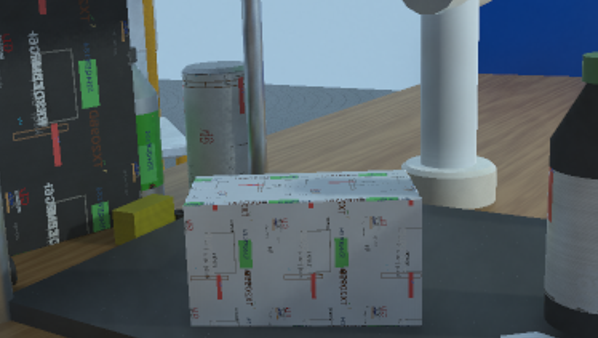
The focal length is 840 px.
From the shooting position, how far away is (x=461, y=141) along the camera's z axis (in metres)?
0.723

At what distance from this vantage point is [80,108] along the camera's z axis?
66.3cm

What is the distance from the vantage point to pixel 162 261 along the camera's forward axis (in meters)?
0.582

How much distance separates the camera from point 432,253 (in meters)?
0.590

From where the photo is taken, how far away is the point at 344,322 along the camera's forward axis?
0.476 m

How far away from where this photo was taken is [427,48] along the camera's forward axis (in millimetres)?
713

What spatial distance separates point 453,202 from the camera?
2.354 ft

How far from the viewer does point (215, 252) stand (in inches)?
18.30

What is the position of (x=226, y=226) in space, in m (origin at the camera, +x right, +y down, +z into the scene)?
(-0.041, 0.032, 0.461)

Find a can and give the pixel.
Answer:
(215,119)

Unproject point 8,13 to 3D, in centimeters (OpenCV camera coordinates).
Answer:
(-21.8, -11.7, 60.5)
